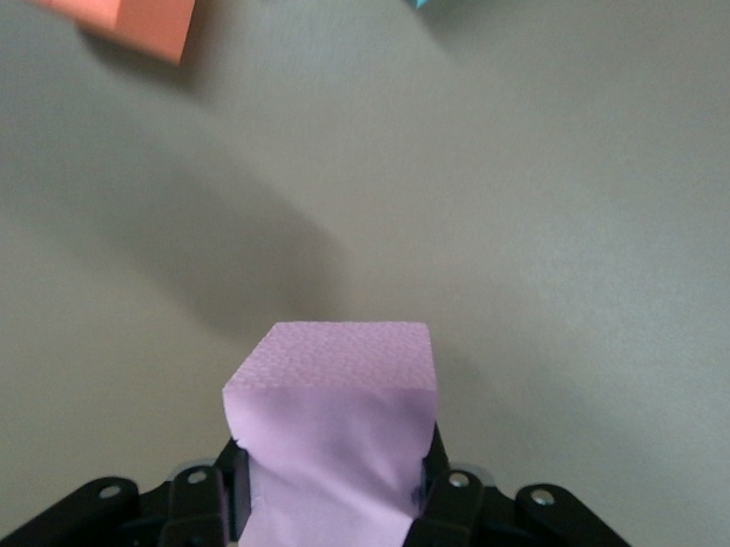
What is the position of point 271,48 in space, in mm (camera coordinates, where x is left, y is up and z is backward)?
(48, 116, -235)

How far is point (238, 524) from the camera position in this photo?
123mm

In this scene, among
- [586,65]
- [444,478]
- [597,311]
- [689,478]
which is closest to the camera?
[444,478]

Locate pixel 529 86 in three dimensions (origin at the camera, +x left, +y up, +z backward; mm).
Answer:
(-85, 96, -233)

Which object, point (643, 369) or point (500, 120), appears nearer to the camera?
point (500, 120)

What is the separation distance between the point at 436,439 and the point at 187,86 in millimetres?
216

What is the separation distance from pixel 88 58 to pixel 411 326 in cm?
22.2

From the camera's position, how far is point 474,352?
0.27 m

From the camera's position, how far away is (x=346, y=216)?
252 mm

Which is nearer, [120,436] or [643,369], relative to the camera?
[643,369]

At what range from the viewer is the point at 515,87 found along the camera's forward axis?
23.4 cm

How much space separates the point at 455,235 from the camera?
252mm

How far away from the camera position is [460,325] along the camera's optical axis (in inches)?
10.37

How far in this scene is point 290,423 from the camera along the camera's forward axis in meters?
0.13

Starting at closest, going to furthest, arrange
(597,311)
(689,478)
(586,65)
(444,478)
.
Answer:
1. (444,478)
2. (586,65)
3. (597,311)
4. (689,478)

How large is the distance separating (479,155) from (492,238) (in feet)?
0.15

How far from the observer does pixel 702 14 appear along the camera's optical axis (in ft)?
0.73

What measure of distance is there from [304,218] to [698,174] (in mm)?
213

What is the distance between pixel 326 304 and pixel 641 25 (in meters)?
0.22

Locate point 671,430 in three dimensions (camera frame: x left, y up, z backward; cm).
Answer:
(-18.8, -9.6, -27.2)

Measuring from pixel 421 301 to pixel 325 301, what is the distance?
0.06m

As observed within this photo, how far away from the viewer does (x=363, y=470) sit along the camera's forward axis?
0.418 ft

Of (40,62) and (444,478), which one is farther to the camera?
(40,62)
